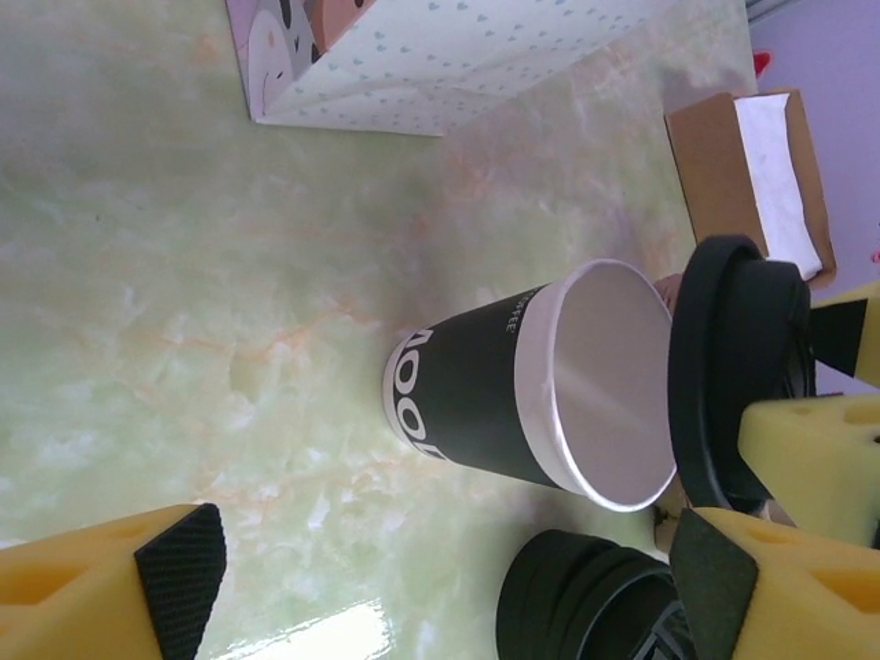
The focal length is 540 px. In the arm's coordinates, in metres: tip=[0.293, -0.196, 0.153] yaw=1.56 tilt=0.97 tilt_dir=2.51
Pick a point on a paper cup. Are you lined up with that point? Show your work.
Paper cup: at (536, 385)
Going straight down, the gripper lands at: (202, 471)
Gap right in the picture: about 0.066 m
Gap up in the picture: about 0.029 m
Picture right, in the arm's axes = (cos(yaw), sin(yaw)) = (cos(1.56), sin(1.56)) = (0.011, 1.000)
Picture up, in the arm's axes = (-sin(yaw), cos(yaw)) = (-1.000, 0.011)
Move = gap right * picture right + gap up * picture up = 0.066 * (0.011, 1.000) + 0.029 * (-1.000, 0.011) = (-0.028, 0.066) m
Goal = tip + move = (0.293, -0.196) + (-0.028, 0.066) = (0.265, -0.130) m
Length of the move = sqrt((-0.028)^2 + 0.066^2) = 0.072 m
Lined up (within 0.02 m)? 0.072 >= 0.02, so no
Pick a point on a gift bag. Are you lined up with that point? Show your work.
Gift bag: at (417, 68)
Going straight down, the gripper lands at: (202, 471)
Gap right in the picture: about 0.038 m
Gap up in the picture: about 0.148 m
Picture right, in the arm's axes = (cos(yaw), sin(yaw)) = (cos(1.56), sin(1.56)) = (0.011, 1.000)
Picture up, in the arm's axes = (-sin(yaw), cos(yaw)) = (-1.000, 0.011)
Move = gap right * picture right + gap up * picture up = 0.038 * (0.011, 1.000) + 0.148 * (-1.000, 0.011) = (-0.148, 0.040) m
Goal = tip + move = (0.293, -0.196) + (-0.148, 0.040) = (0.145, -0.156) m
Length of the move = sqrt((-0.148)^2 + 0.040^2) = 0.153 m
Lined up (within 0.02 m)? 0.153 >= 0.02, so no
